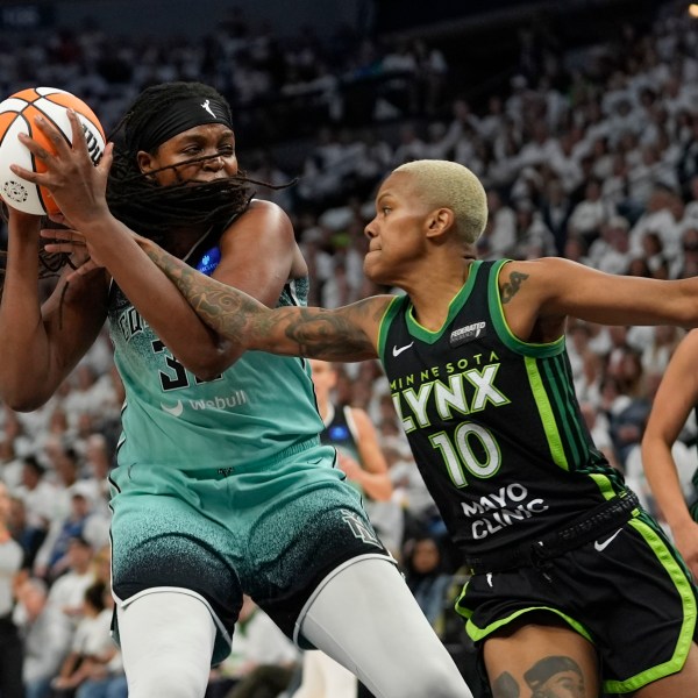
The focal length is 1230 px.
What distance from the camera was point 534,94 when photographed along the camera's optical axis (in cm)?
1569

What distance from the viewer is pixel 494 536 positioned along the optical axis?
10.5 feet

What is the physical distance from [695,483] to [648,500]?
149 inches

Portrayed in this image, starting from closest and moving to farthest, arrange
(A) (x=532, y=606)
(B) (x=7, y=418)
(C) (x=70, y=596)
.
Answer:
(A) (x=532, y=606)
(C) (x=70, y=596)
(B) (x=7, y=418)

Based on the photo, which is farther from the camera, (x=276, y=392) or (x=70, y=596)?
(x=70, y=596)

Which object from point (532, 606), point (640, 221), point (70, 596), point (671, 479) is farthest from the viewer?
point (640, 221)

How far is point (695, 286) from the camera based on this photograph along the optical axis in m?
2.89

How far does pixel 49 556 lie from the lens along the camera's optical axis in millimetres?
11086

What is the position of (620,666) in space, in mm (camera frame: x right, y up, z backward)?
(683, -797, -3086)

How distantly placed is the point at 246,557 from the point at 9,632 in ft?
19.5

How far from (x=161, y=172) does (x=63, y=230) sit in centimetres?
33

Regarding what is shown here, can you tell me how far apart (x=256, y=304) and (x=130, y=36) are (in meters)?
19.7

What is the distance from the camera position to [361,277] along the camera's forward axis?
14.1 m

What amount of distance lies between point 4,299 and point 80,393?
1144cm

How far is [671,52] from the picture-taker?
562 inches

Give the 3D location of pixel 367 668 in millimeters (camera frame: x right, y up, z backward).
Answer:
(46, -818, -3141)

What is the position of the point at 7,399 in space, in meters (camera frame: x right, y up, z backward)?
(-1.00, -0.15, -3.59)

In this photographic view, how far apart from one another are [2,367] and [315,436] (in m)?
0.91

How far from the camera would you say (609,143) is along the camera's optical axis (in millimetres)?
13555

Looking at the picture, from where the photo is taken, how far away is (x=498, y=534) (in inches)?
126

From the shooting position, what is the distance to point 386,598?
3186mm

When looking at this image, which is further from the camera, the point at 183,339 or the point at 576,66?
the point at 576,66

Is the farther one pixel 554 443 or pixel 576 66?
pixel 576 66
